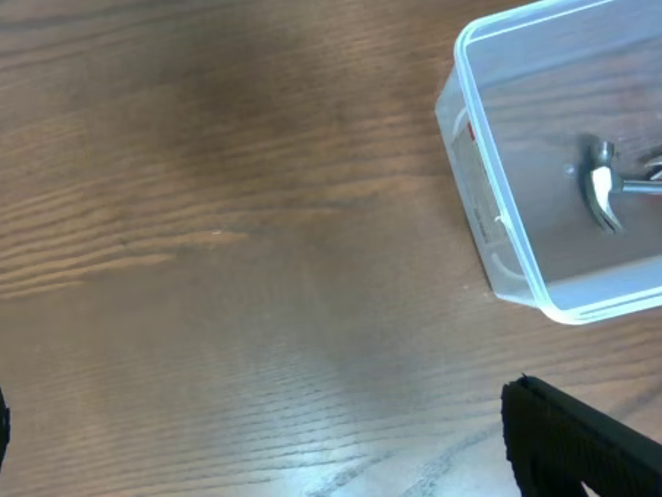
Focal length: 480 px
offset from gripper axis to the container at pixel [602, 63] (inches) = 10.3 to the right, 1.2 up
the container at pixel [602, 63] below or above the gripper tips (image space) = above
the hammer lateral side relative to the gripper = right
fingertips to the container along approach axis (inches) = 12.7
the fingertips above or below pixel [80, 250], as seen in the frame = below
